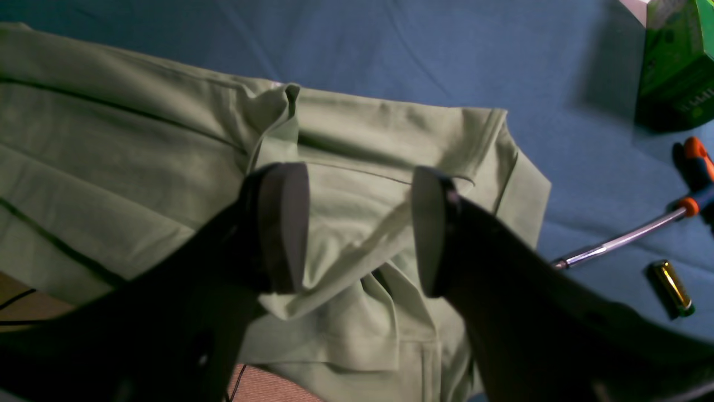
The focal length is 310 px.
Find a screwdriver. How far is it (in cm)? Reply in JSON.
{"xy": [693, 204], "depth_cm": 25.2}
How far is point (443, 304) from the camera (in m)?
0.23
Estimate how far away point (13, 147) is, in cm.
22.9
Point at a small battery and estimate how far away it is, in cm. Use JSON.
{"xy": [662, 268], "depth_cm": 24.0}
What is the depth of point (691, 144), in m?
0.27
